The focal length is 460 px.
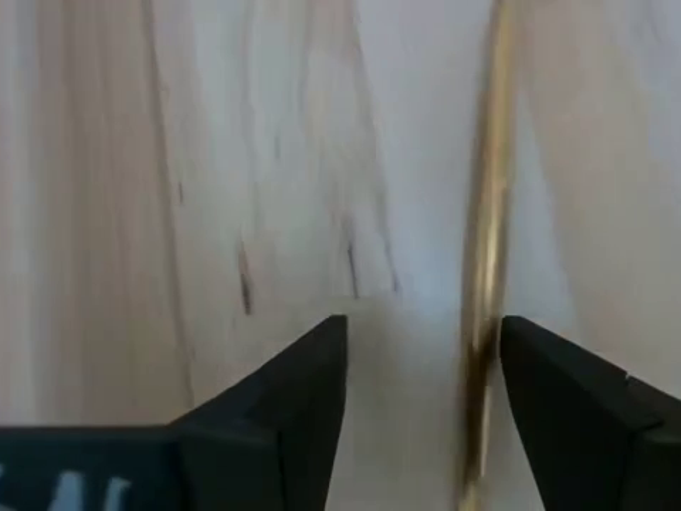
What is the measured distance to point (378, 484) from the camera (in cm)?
10.8

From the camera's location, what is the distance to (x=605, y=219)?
114 mm

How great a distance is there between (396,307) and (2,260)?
3.90 inches

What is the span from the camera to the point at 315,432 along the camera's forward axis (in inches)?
2.93

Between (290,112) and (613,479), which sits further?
(290,112)

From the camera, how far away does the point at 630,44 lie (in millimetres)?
122

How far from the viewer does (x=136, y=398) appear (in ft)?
0.38

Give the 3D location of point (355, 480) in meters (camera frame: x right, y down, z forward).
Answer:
(0.004, 0.054, 0.109)

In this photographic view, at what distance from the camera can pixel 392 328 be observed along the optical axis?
0.371ft

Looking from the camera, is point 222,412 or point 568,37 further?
point 568,37

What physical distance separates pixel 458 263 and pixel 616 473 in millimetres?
64

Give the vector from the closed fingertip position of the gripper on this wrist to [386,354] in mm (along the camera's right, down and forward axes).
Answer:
(-9, 5, 5)

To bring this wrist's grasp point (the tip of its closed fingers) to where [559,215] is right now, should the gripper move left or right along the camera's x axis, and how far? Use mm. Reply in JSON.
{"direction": "right", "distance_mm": 37}

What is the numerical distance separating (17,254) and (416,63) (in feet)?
0.38

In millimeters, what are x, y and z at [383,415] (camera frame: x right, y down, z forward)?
(11, 39, 110)

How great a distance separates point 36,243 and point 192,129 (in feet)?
0.16

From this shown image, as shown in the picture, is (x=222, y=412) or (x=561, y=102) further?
(x=561, y=102)

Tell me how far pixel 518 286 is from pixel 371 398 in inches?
1.83

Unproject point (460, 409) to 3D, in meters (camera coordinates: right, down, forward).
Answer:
(0.029, 0.038, 0.109)

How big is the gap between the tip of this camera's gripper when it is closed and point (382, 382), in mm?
16

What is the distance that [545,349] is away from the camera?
0.08 m

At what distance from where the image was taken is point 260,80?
4.99 inches

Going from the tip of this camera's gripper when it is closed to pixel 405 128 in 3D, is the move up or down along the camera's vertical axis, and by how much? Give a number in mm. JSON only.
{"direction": "up", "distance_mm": 54}

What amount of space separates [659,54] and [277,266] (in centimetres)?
12.2

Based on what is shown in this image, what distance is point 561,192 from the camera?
0.382 feet
